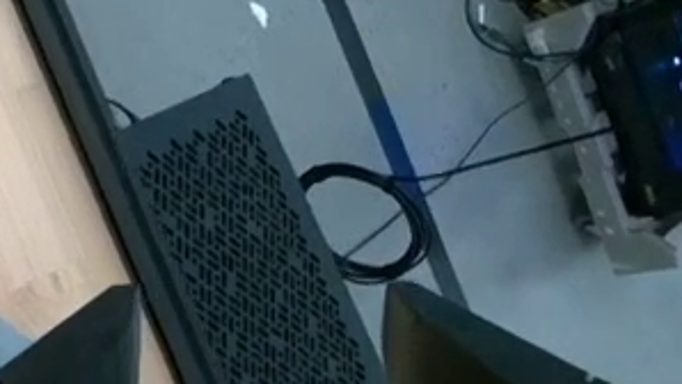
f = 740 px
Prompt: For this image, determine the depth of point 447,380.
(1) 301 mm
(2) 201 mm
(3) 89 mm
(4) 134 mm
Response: 3

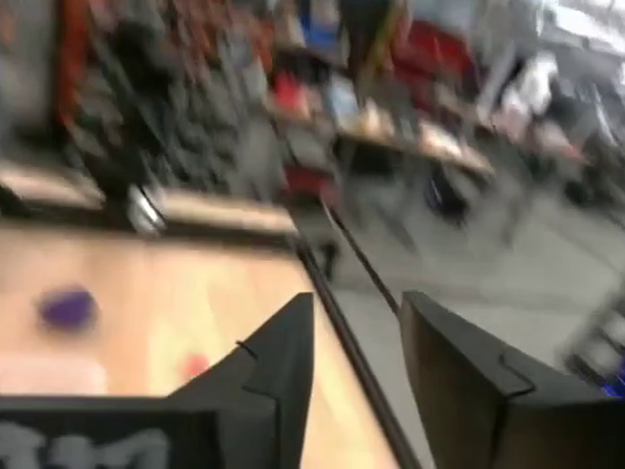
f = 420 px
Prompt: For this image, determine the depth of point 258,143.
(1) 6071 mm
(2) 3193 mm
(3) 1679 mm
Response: 2

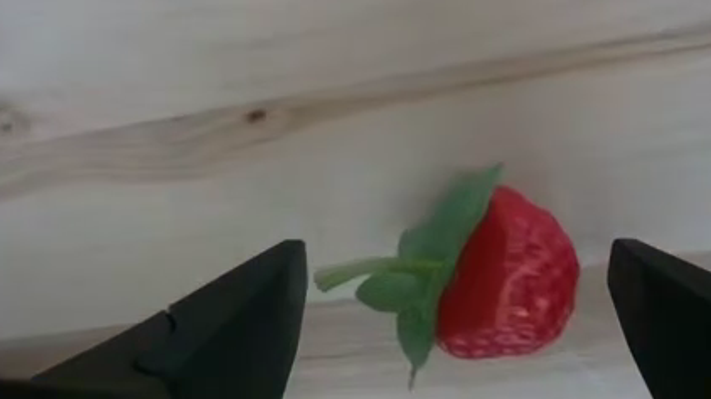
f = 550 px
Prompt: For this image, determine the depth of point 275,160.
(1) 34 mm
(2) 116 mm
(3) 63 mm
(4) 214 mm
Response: 2

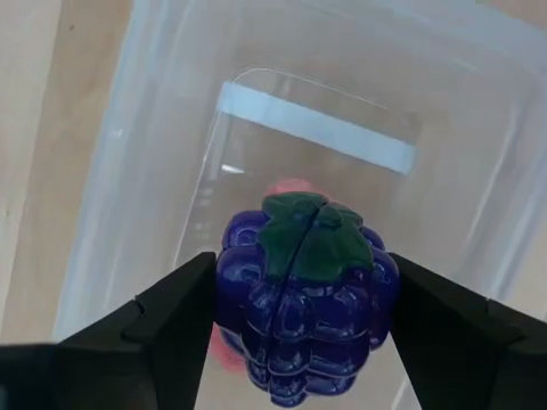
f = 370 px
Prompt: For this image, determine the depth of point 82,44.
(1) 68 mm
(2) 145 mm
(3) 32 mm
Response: 2

